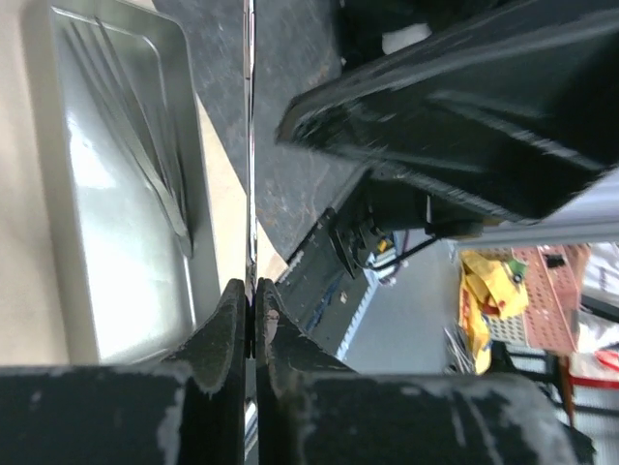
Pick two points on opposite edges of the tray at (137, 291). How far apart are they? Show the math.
Real span ≈ 9.6 cm
Edges: (43, 188), (203, 164)
Span in pixels = sqrt((203 - 43)^2 + (188 - 164)^2) = 162 px
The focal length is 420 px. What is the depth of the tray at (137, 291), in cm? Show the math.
Depth = focal length * real span / span in pixels = 420 * 9.6 / 162 = 24.9 cm
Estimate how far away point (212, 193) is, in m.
0.30
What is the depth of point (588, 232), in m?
0.67
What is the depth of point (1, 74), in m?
0.20
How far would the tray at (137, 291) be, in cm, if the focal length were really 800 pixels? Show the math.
Depth = focal length * real span / span in pixels = 800 * 9.6 / 162 = 47.4 cm
